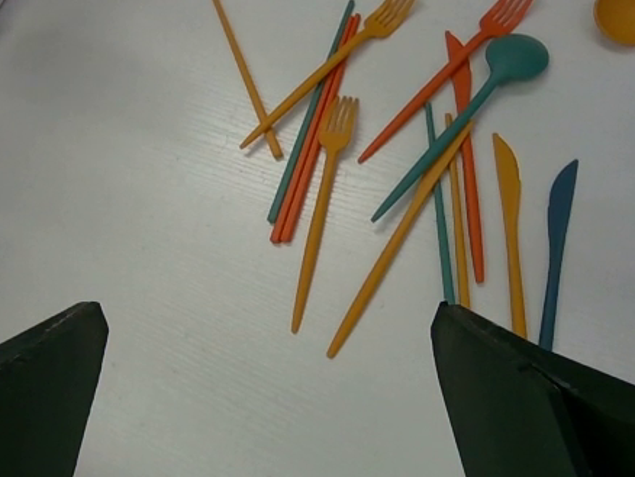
Prompt: How far ahead of the fingertips, along the gripper's axis, is the teal spoon at 509,57?
(a) 168 millimeters
(b) 104 millimeters
(c) 269 millimeters
(d) 65 millimeters
Response: c

Prompt: my fingertips and the orange spoon at 632,16: how far apart?
(a) 176 millimeters
(b) 819 millimeters
(c) 82 millimeters
(d) 380 millimeters
Response: d

Prompt: Is the teal spoon at 509,57 left or right of the gripper, and by how much?
(a) left: 167 millimeters
(b) right: 167 millimeters
Response: b

